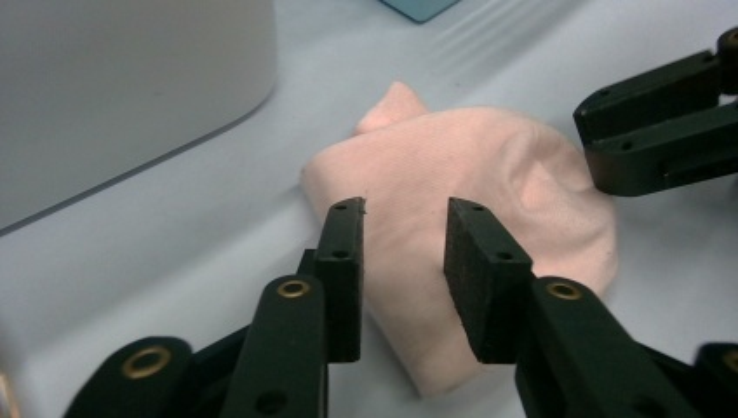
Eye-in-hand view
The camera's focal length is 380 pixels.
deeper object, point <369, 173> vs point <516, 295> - Point <369, 173>.
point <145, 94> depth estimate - 4.4 inches.
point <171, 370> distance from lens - 2.1 inches.
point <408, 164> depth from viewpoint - 4.6 inches.
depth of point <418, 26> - 7.5 inches.
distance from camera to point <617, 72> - 7.3 inches.
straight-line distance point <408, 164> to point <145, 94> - 3.2 inches.
